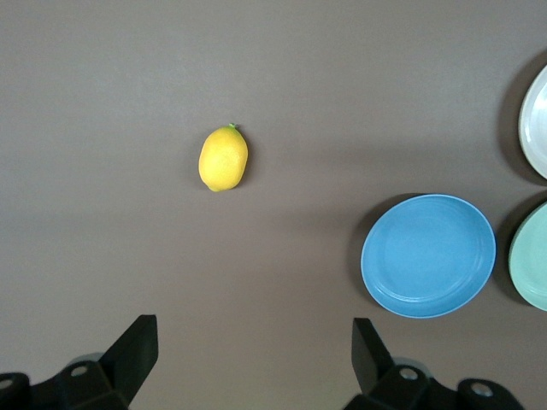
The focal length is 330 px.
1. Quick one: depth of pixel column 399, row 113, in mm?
461 mm
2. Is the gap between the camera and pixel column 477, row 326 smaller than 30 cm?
no
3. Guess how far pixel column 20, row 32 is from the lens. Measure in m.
0.444 m
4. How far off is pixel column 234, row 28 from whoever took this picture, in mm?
437 mm
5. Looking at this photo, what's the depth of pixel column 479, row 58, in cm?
44.0 cm
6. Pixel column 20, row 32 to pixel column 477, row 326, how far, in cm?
81.1 cm
